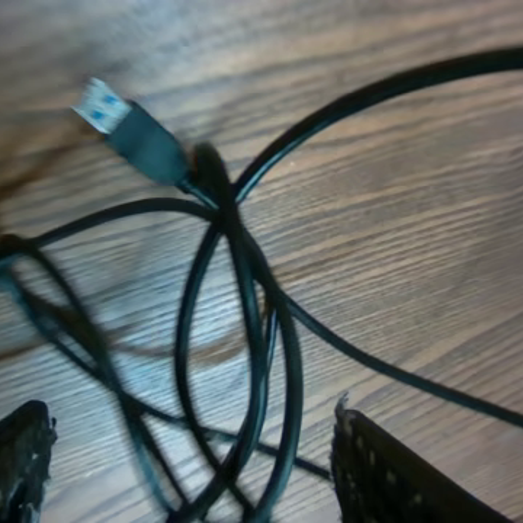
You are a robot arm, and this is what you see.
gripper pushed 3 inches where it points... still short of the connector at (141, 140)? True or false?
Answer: True
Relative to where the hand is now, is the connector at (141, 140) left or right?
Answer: Left
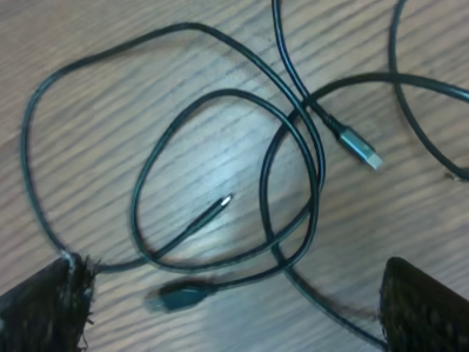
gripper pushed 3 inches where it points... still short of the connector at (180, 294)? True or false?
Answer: True
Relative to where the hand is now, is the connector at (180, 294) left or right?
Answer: Left
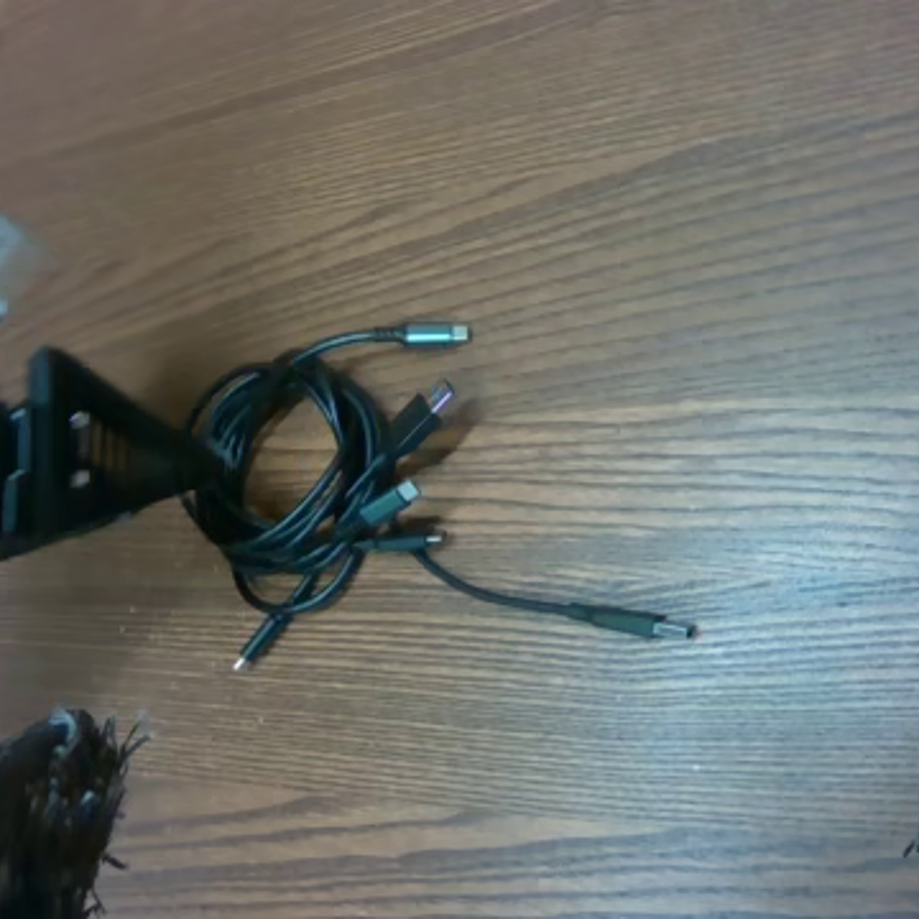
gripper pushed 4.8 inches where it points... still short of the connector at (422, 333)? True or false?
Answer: True
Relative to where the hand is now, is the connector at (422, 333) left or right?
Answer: Left
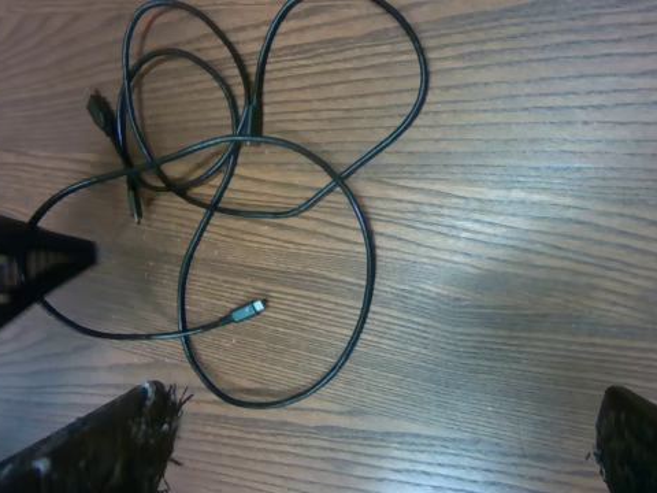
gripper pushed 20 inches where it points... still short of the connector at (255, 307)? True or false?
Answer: False
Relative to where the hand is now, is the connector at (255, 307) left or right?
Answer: Left
